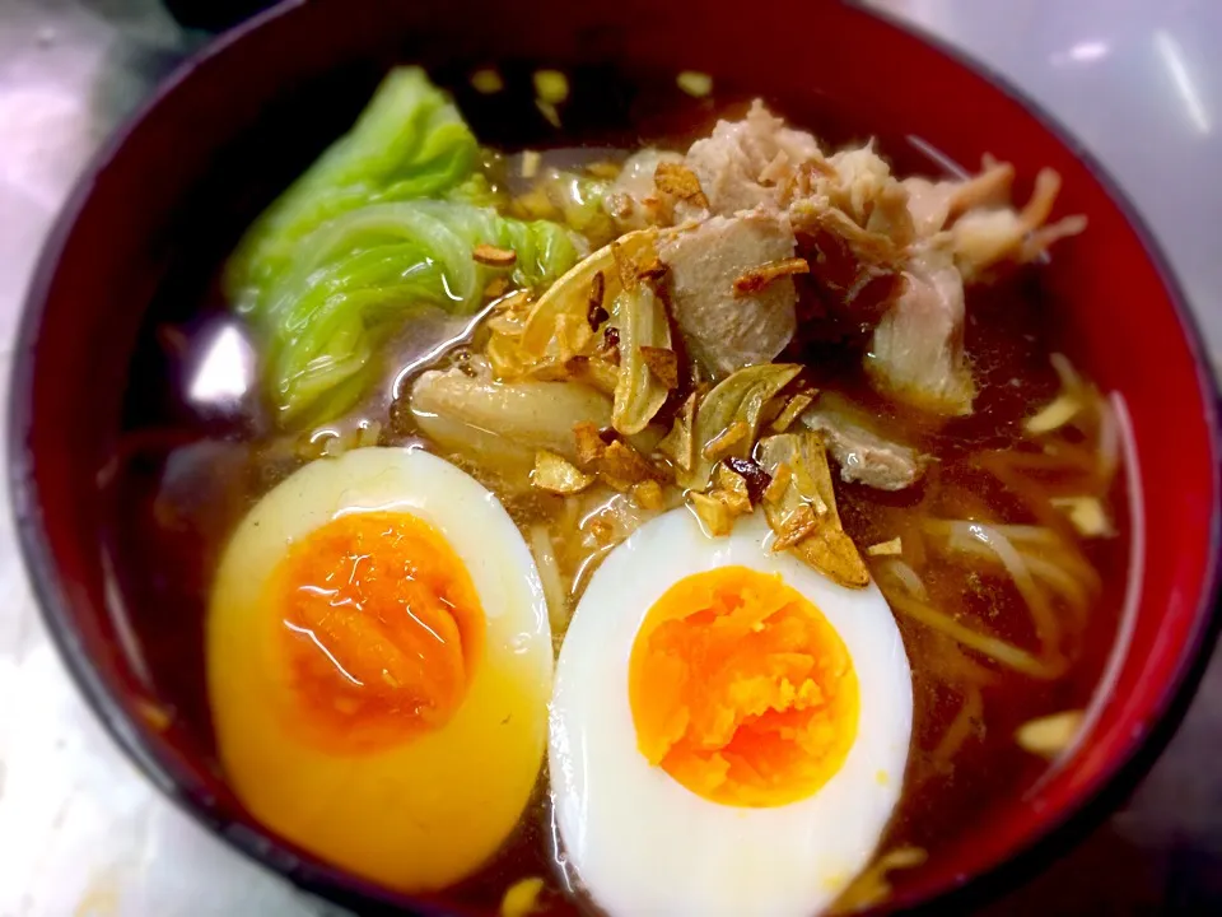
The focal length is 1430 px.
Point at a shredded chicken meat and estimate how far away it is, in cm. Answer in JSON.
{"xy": [842, 248], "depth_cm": 18.7}
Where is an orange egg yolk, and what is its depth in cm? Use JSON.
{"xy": [741, 689], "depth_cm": 17.0}
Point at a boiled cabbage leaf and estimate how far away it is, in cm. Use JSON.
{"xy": [376, 248], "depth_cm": 19.7}
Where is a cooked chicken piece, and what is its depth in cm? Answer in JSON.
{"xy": [989, 217], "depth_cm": 19.9}
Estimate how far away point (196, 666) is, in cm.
17.4
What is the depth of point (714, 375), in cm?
19.1
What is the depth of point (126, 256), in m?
0.186
